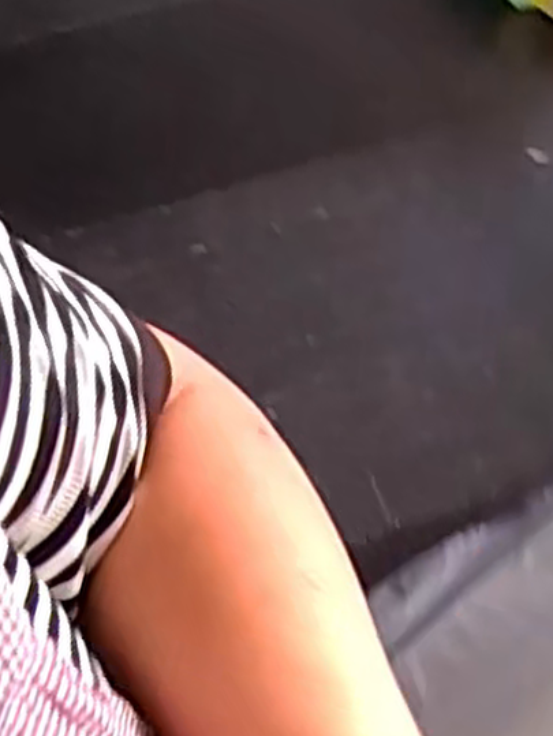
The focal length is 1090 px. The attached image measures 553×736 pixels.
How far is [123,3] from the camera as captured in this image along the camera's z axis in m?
0.773

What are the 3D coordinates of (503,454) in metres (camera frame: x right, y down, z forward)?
(0.123, 0.047, 0.591)

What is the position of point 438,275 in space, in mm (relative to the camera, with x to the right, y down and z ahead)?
(98, -55, 660)

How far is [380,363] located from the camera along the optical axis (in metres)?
0.634

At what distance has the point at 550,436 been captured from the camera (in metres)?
0.592

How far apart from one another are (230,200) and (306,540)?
35.1 centimetres

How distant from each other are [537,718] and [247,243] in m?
0.335

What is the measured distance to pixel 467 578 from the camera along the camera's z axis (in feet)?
1.684

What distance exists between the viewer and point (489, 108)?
72.7 cm

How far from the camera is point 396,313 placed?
25.58 inches

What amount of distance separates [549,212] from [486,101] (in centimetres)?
9.6

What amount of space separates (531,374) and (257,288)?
0.553ft

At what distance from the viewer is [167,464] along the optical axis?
39.0 centimetres

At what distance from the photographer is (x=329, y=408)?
61.8 cm

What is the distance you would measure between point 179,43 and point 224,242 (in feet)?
0.597

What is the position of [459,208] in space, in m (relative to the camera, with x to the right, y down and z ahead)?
(0.114, -0.099, 0.682)

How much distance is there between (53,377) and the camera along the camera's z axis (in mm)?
340

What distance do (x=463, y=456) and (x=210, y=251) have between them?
0.198 meters
